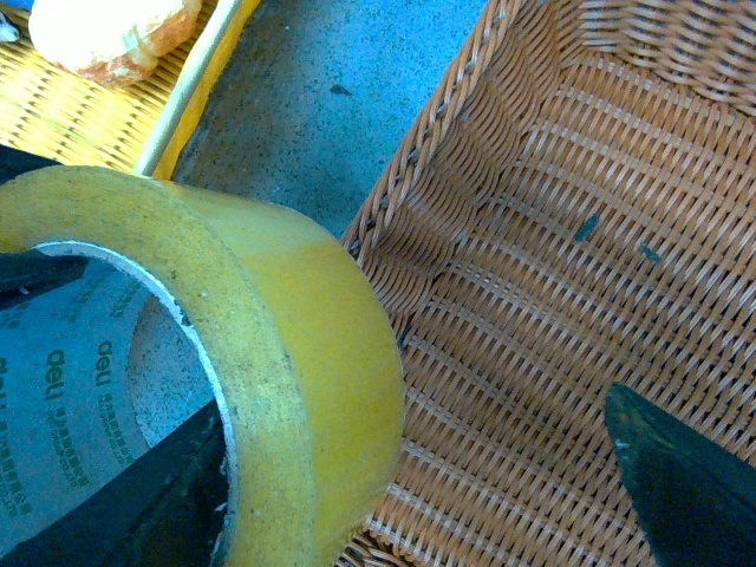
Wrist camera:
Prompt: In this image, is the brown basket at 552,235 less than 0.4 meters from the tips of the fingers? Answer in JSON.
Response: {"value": true}

